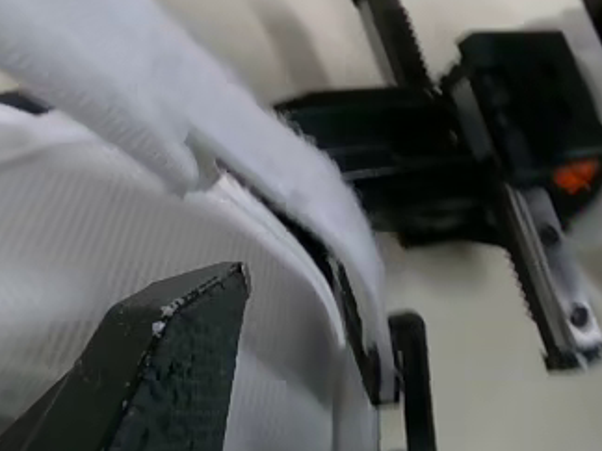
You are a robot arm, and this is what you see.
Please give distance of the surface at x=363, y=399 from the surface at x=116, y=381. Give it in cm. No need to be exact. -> about 8 cm
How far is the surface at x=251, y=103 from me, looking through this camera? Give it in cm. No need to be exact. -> about 9 cm
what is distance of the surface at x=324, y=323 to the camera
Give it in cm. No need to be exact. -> about 14 cm
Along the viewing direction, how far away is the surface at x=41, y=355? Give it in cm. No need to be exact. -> about 10 cm
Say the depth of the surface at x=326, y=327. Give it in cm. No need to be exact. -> about 14 cm
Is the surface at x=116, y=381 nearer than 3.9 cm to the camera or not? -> no
